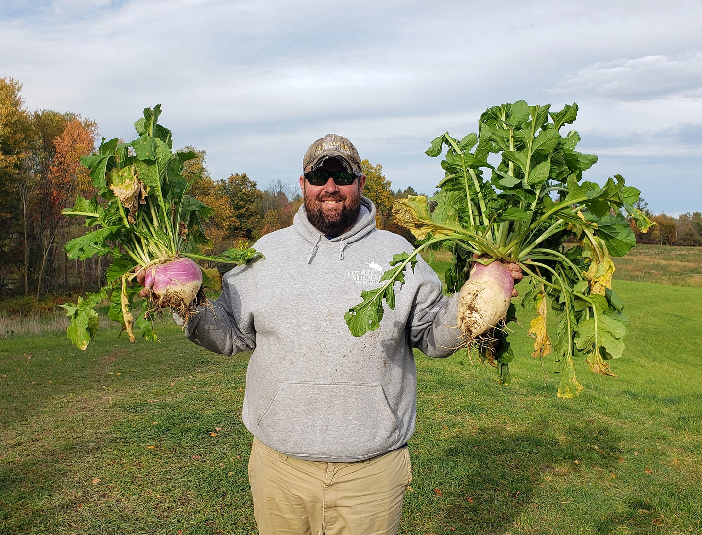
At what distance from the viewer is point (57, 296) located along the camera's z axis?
34.8 meters

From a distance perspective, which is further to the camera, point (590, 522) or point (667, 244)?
point (667, 244)

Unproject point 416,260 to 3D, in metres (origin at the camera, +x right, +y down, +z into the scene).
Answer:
(0.36, -0.04, 2.88)

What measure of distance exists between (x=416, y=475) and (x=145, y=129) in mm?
4744

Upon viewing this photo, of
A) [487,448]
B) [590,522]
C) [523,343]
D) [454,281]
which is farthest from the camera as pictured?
[523,343]

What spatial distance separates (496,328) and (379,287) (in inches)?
27.9

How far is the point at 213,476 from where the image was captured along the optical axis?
5.82 metres

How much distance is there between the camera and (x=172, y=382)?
9.48m

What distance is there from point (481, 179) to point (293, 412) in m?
1.79

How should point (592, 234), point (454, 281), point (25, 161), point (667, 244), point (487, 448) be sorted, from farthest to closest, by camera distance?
point (667, 244) → point (25, 161) → point (487, 448) → point (454, 281) → point (592, 234)

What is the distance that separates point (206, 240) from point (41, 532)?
11.0 ft

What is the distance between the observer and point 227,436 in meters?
6.90

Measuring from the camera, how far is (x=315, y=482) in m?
2.99

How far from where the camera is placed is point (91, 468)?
595cm

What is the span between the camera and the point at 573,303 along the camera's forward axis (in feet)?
9.85

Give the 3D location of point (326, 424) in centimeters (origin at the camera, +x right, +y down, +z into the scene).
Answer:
(-14, 90, 294)

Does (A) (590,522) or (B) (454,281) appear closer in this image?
(B) (454,281)

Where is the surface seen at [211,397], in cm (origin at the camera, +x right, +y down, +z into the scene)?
(-232, 215, 854)

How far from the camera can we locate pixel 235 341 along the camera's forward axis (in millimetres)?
3318

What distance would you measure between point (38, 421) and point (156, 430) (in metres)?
1.96

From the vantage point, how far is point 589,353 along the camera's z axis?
300 cm

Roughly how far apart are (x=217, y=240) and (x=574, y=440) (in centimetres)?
3592

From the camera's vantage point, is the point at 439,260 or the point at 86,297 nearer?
the point at 86,297
